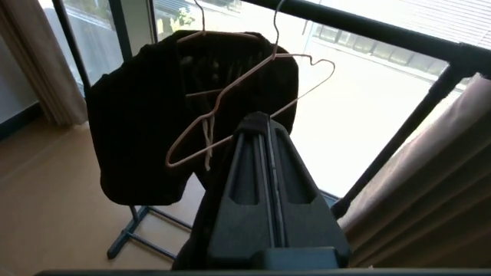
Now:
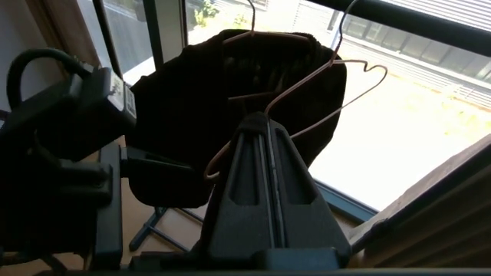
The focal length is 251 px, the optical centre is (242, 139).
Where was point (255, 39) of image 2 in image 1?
[207, 38]
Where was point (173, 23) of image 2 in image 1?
[143, 30]
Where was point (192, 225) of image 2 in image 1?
[171, 228]
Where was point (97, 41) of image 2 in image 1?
[67, 51]
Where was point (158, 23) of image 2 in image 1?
[127, 30]
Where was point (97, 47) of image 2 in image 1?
[67, 56]
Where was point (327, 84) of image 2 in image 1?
[281, 79]
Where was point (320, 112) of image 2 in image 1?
[277, 105]
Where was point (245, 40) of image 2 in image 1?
[197, 39]
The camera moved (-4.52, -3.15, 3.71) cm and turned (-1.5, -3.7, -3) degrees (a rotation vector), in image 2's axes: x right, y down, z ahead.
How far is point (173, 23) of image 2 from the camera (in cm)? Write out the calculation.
Same point in image 1: (143, 30)
Lens distortion: small
Without the rotation = (143, 30) rotated by (1.5, 3.7, 3) degrees = (166, 20)
Parallax in x = 166 − 173 = -7 px, too small to triangulate
Estimated depth ≈ 117.7 cm
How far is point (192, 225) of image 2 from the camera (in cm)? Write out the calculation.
Same point in image 1: (171, 228)
Lens distortion: small
Without the rotation = (171, 228) rotated by (1.5, 3.7, 3) degrees = (184, 216)
Parallax in y = 216 − 225 = -9 px, too small to triangulate
Estimated depth ≈ 133.2 cm
